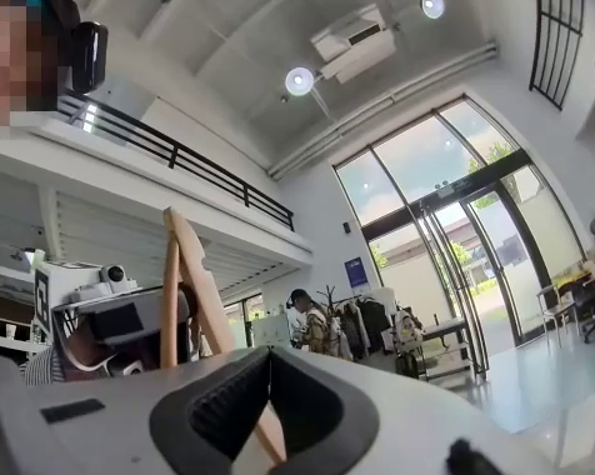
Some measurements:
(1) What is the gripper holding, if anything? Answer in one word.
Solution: Nothing
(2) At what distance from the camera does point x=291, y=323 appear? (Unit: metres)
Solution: 3.00 m
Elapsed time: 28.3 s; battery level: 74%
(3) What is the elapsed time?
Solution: 28.3 s
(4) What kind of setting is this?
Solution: A large, high-ceilinged indoor room
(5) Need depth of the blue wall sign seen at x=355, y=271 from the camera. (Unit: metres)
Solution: 3.15 m
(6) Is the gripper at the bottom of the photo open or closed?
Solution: Partly open
